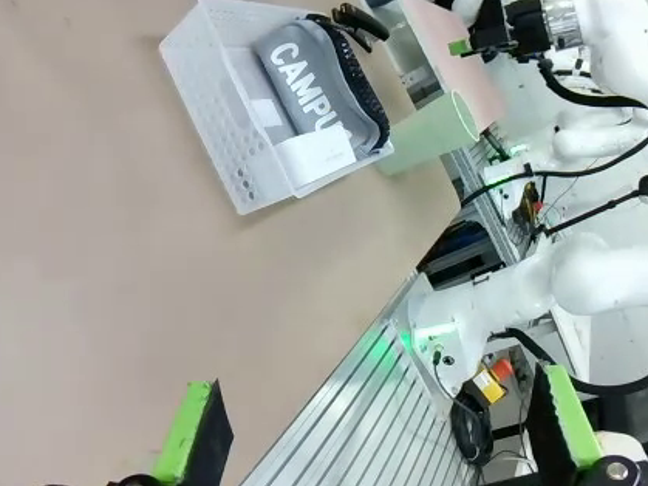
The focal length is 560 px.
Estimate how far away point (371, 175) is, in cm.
83.9
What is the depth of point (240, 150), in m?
0.515
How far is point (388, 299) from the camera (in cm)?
73.4
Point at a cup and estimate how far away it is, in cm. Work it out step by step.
Position in the image: (439, 129)
Edges: (413, 113), (432, 159)
Span in pixels = √((432 − 413)² + (159 − 113)²) = 50 px
Actual span ≈ 7.4 cm
Depth = focal length × actual span ÷ span in pixels = 560 × 7.4 ÷ 50 = 82.9 cm
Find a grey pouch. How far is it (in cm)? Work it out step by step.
Position in the image: (320, 82)
Edges: (291, 24), (358, 158)
Span in pixels = √((358 − 291)² + (158 − 24)²) = 150 px
Actual span ≈ 18.6 cm
Depth = focal length × actual span ÷ span in pixels = 560 × 18.6 ÷ 150 = 69.4 cm
